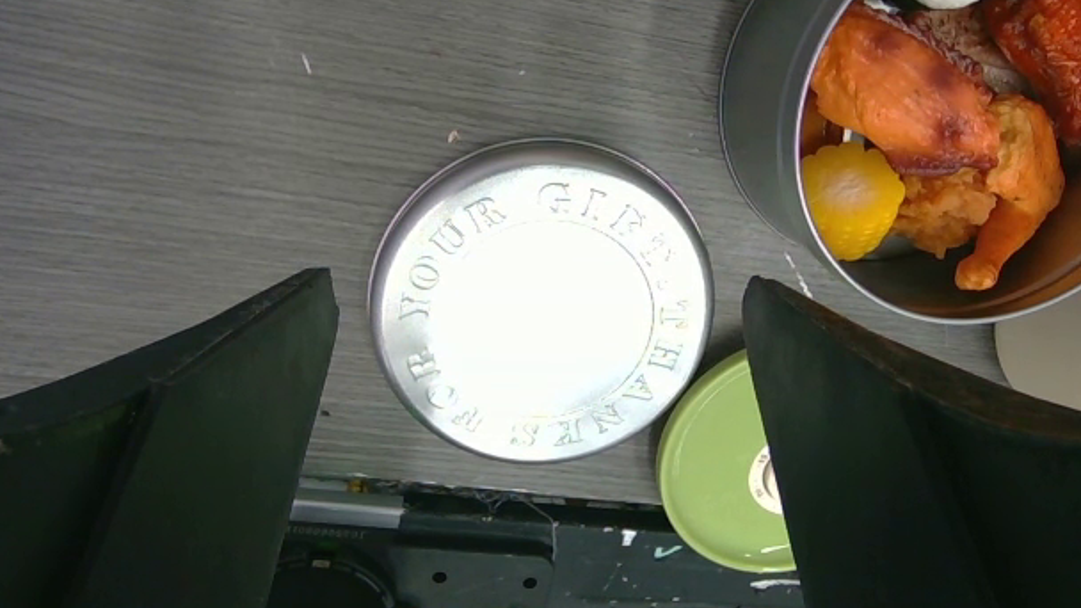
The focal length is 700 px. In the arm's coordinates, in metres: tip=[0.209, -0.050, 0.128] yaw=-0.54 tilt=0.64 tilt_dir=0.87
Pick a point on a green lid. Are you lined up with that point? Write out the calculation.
Green lid: at (715, 470)
Where the gripper would land, going straight down: (506, 184)
Gap right in the picture ≈ 0.089 m
Gap up in the picture ≈ -0.127 m
Picture right, in the arm's axes = (cos(yaw), sin(yaw)) = (cos(-0.54), sin(-0.54)) = (0.858, -0.514)
Picture up, in the arm's axes = (-sin(yaw), cos(yaw)) = (0.514, 0.858)
Move = gap right * picture right + gap up * picture up = 0.089 * (0.858, -0.514) + (-0.127) * (0.514, 0.858) = (0.011, -0.155) m
New position = tip + move = (0.209, -0.050) + (0.011, -0.155) = (0.220, -0.205) m
Length of the move = sqrt(0.011^2 + (-0.155)^2) = 0.155 m
Lined up (within 0.02 m)? 0.155 >= 0.02, so no
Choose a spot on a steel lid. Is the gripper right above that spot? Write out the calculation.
Steel lid: at (541, 285)
Where the gripper would land, going straight down: (506, 184)
Gap right in the picture ≈ 0.013 m
Gap up in the picture ≈ -0.039 m
Picture right, in the arm's axes = (cos(yaw), sin(yaw)) = (cos(-0.54), sin(-0.54)) = (0.858, -0.514)
Picture up, in the arm's axes = (-sin(yaw), cos(yaw)) = (0.514, 0.858)
Move = gap right * picture right + gap up * picture up = 0.013 * (0.858, -0.514) + (-0.039) * (0.514, 0.858) = (-0.009, -0.040) m
New position = tip + move = (0.209, -0.050) + (-0.009, -0.040) = (0.200, -0.090) m
Length of the move = sqrt((-0.009)^2 + (-0.040)^2) = 0.041 m
Lined up (within 0.02 m)? 0.041 >= 0.02, so no
